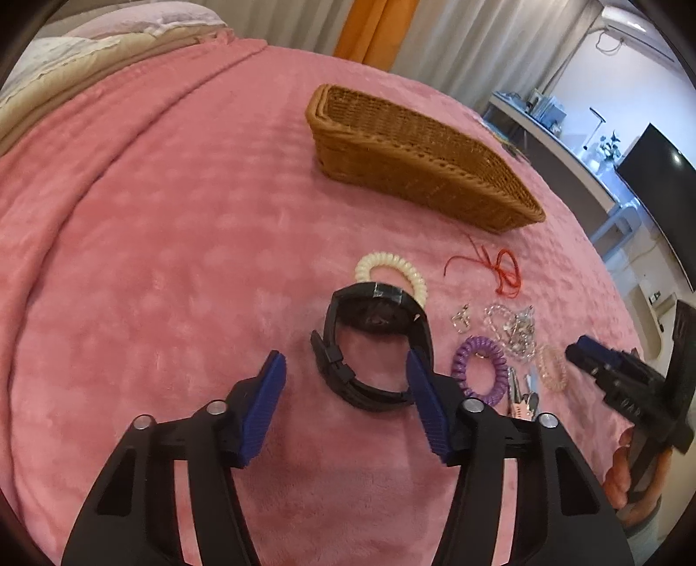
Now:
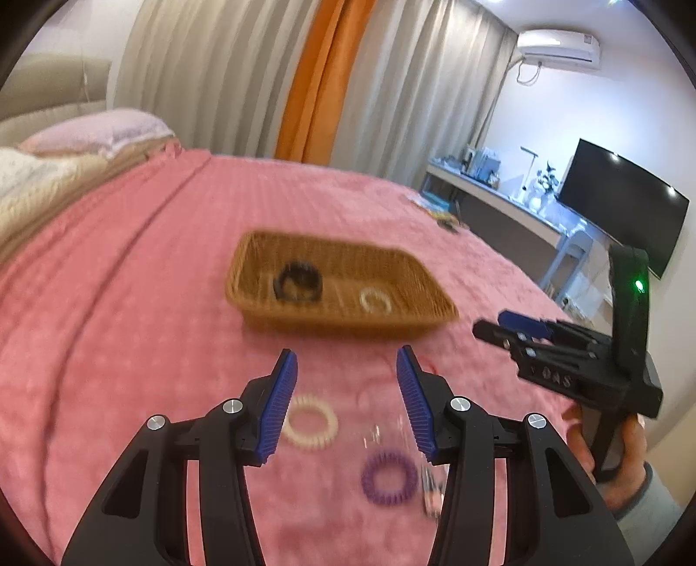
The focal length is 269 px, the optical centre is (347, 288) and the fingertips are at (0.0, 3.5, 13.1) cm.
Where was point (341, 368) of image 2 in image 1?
[426, 235]
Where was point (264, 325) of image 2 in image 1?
[339, 173]
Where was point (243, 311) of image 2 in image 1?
[326, 141]
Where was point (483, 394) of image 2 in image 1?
[554, 310]
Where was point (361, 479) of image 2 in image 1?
[452, 363]
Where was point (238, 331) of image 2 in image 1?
[306, 173]
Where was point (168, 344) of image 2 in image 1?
[215, 178]
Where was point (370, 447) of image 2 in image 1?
[459, 328]
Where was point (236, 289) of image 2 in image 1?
[322, 115]
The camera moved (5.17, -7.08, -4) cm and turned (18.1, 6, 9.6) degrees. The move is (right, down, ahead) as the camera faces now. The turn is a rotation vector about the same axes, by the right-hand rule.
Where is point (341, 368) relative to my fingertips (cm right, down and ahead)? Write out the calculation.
Same point in image 1: (426, 235)
Lens distortion: too large to triangulate
Estimated depth ≈ 28.9 cm
Right of the camera ≈ -0.7 cm
Down from the camera ≈ 8.9 cm
From the fingertips = (right, down, depth) - fingertips = (-0.7, 8.9, 28.9) - (0.0, 3.5, 13.1) = (-0.7, 5.4, 15.8) cm
Is that point where the fingertips would close? no
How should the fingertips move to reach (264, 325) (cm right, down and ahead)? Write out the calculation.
Same point in image 1: (339, 173)
Lens distortion: too large to triangulate
Estimated depth ≈ 28.6 cm
Right of the camera ≈ -9.2 cm
Down from the camera ≈ 4.2 cm
From the fingertips = (right, down, depth) - fingertips = (-9.2, 4.2, 28.6) - (0.0, 3.5, 13.1) = (-9.2, 0.7, 15.5) cm
Is that point where the fingertips would close? no
